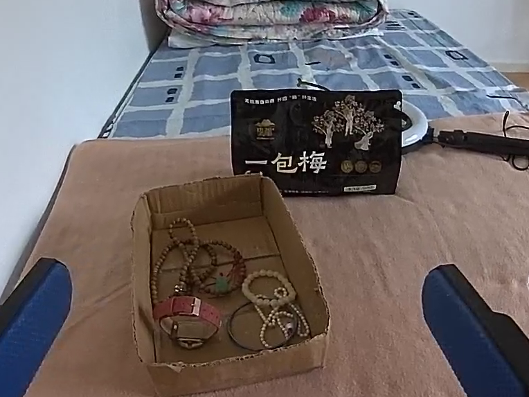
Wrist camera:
Is the black snack pouch at column 316, row 142 more than 21 centimeters wide from edge to edge? (Y/N) Answer: N.
In the wrist camera image, which vertical direction is the black snack pouch at column 316, row 142 from the shallow cardboard box at column 242, row 210? Reply with down or up. Answer: Up.
